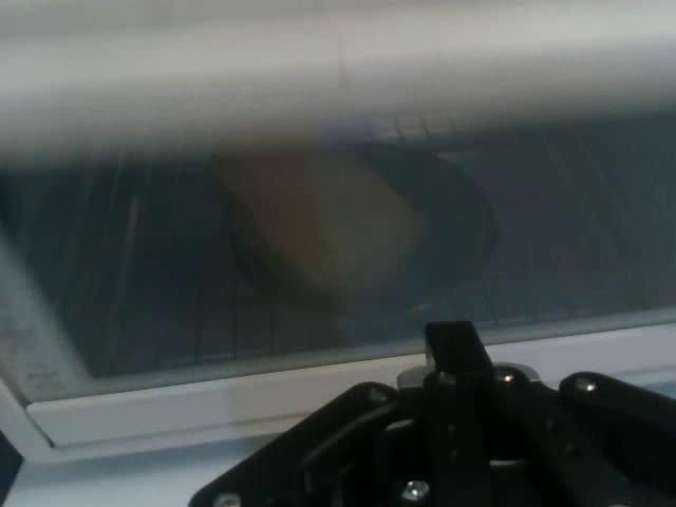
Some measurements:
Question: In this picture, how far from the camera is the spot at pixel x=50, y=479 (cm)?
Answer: 38.3

